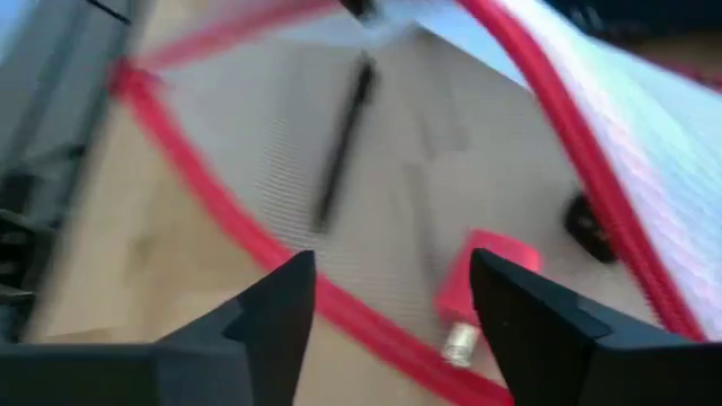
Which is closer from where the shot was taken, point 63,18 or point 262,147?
point 262,147

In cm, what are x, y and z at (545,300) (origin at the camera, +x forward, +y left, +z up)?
(7.2, -3.7, -1.9)

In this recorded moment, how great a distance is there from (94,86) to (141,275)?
219mm

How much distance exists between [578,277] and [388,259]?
9.3 centimetres

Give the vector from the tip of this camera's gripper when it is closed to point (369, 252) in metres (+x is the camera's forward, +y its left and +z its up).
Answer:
(0.092, 0.006, -0.008)

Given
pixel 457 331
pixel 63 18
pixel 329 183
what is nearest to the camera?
pixel 457 331

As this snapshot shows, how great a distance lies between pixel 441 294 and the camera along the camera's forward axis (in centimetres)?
17.8

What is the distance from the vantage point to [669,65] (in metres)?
0.23

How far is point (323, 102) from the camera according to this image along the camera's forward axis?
0.878 feet

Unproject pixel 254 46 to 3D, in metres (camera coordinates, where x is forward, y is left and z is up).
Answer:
(0.319, 0.093, 0.138)

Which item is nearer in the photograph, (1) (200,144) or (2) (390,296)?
(2) (390,296)

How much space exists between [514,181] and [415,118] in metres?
0.08

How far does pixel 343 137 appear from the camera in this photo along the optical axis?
0.811ft

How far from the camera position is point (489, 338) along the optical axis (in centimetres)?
9.4

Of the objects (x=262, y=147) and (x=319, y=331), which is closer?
(x=319, y=331)

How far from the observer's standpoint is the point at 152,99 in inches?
12.06

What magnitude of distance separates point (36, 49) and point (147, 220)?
0.30 meters

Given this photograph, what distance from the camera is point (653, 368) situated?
48 millimetres

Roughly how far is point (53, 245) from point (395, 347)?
0.761 feet

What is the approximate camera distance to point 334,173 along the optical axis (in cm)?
23.3

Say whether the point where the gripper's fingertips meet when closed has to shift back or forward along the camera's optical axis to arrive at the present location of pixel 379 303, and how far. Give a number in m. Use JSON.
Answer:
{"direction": "forward", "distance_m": 0.077}

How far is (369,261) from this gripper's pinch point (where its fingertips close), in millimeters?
91

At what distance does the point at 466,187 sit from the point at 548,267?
61 mm

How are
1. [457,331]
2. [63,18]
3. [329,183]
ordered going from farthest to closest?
[63,18], [329,183], [457,331]

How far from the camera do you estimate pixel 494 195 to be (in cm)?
20.4

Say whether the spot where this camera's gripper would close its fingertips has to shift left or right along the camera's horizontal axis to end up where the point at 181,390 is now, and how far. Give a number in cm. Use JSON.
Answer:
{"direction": "left", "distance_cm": 3.0}

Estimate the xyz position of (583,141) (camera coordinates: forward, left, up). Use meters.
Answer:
(0.098, -0.060, 0.017)
